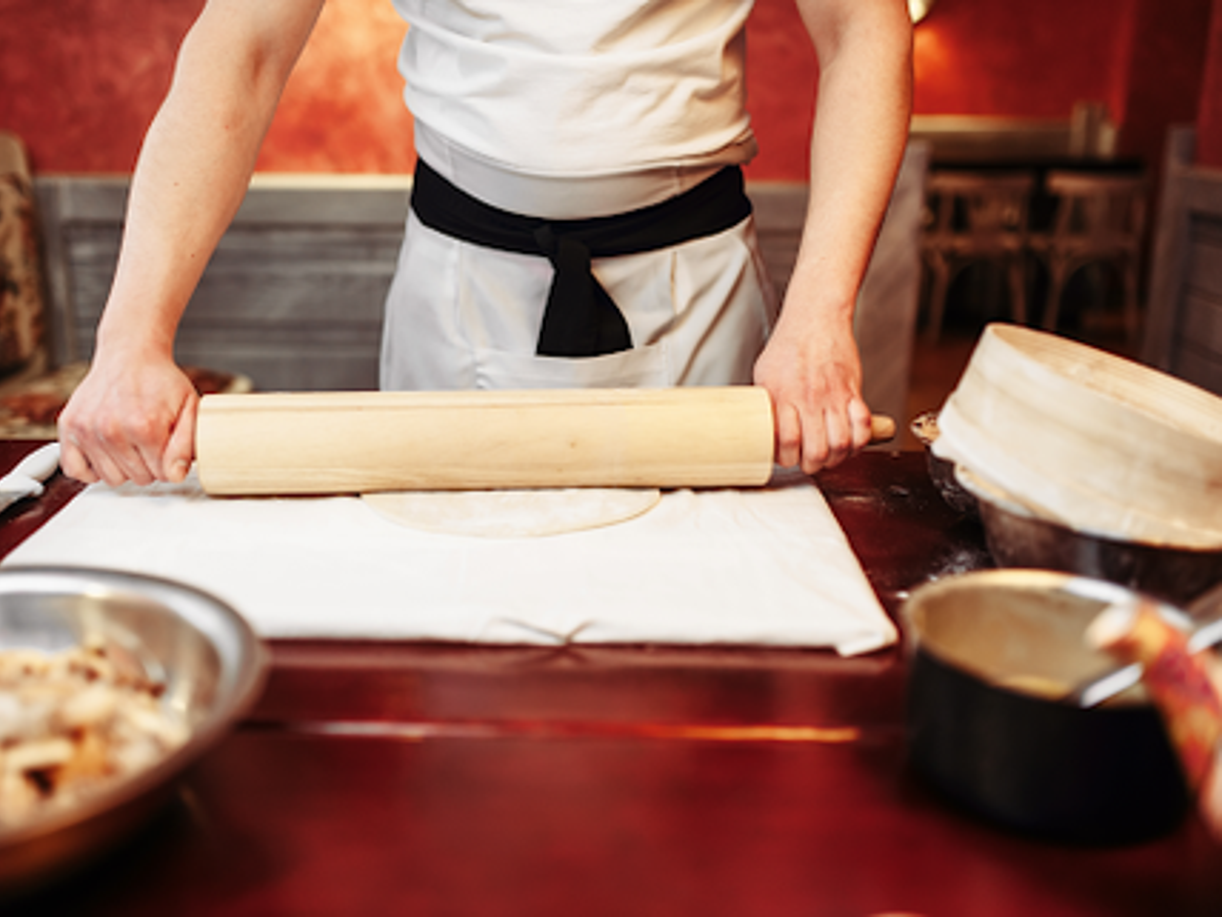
How far is the rolled dough seen at (x=512, y=509) away from the metal pot seen at (x=1026, y=718), in meters? Reply in plain English. Close to 0.53 meters.
How far is the wooden rolling pin seen at (x=489, y=438) away from the black apron tie seen at (x=581, y=247), in meters? Reply in plain English. Close to 0.36 meters.
In the real world, how wide is the wooden rolling pin seen at (x=489, y=438), in meters? Reply in plain English. About 0.08 meters across.
Can you tell how far the white cloth seen at (x=492, y=584) is from the camera, in meters? Reply in plain English. The white cloth seen at (x=492, y=584) sits about 1.16 meters away.
Verify: width of the metal pot seen at (x=1026, y=718) > 0.1 meters? (yes/no) yes
The black apron tie: how long, in meters? Reply in plain English. Best guess, 0.34 meters.
What's the biggest dimension of the white cloth seen at (x=492, y=584), in meters? Reply in plain English. Roughly 0.66 meters at its longest.
